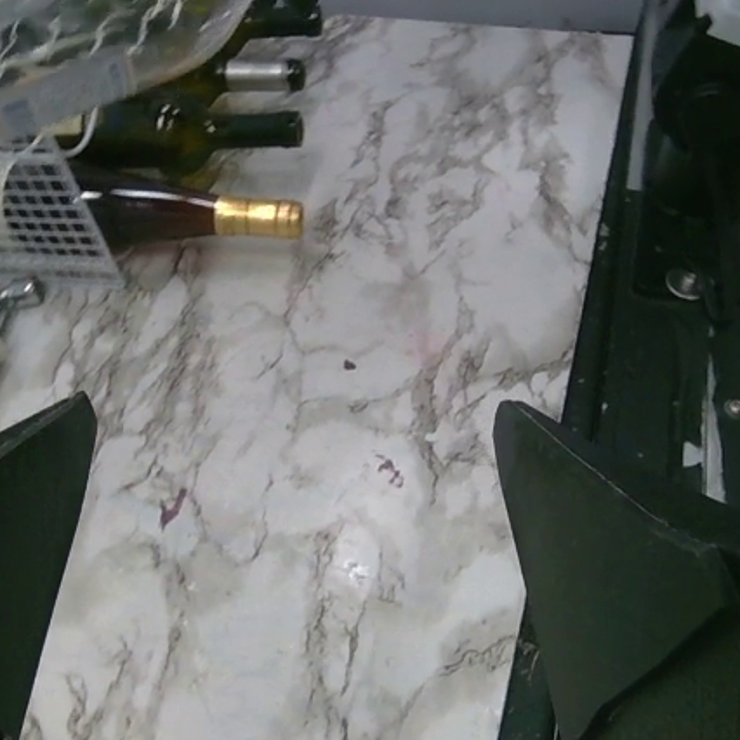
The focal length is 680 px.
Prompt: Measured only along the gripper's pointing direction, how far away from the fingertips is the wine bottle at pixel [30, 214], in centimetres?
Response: 30.2 cm.

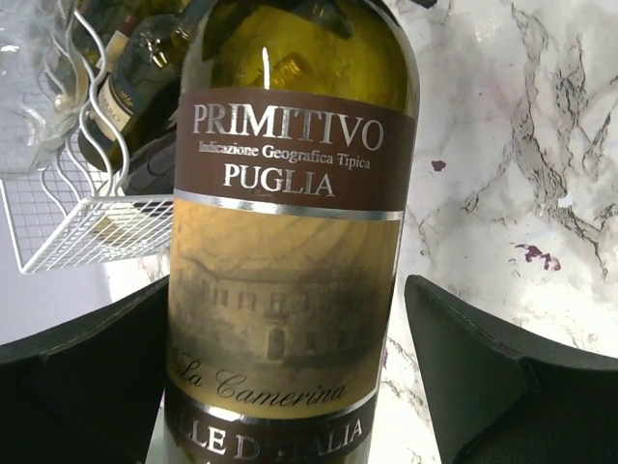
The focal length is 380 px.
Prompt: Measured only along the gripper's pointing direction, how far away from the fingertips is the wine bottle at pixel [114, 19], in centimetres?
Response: 32.3 cm.

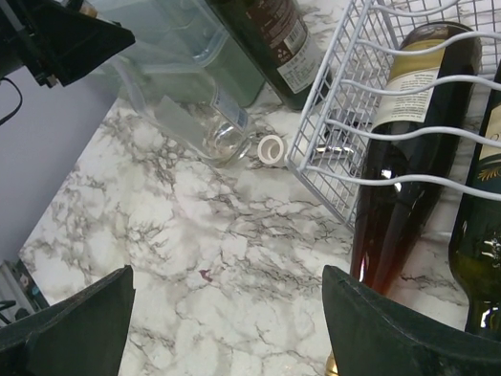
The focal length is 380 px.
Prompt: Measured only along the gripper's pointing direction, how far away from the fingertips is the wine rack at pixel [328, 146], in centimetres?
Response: 26.0 cm.

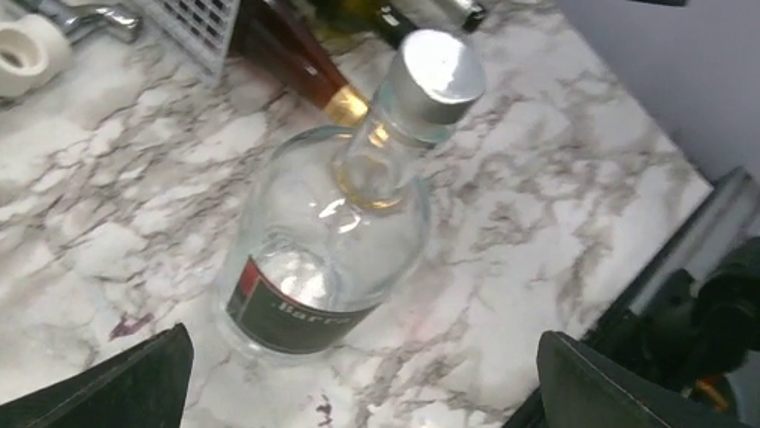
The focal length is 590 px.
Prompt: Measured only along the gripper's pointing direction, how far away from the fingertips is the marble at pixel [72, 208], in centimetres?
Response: 18.8 cm.

